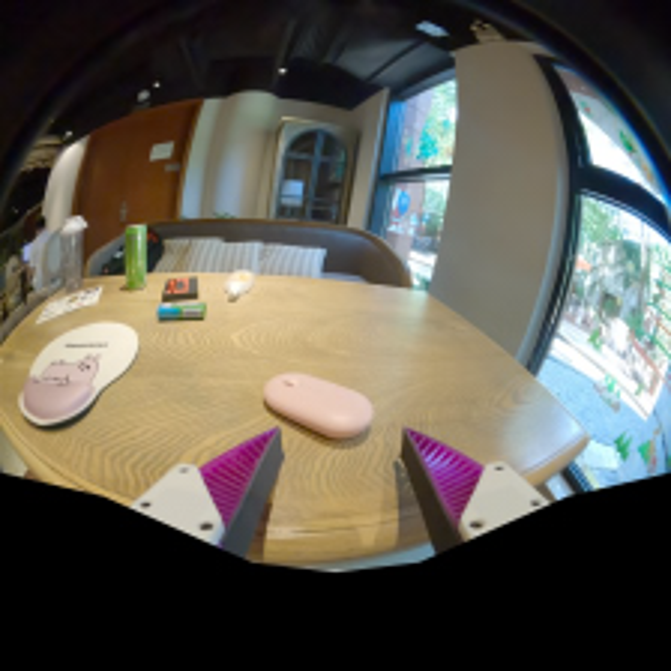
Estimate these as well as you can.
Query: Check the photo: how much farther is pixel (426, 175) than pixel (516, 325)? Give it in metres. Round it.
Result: roughly 0.6 m
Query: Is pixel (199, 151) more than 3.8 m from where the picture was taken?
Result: no
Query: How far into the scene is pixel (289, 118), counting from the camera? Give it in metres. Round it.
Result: roughly 1.9 m
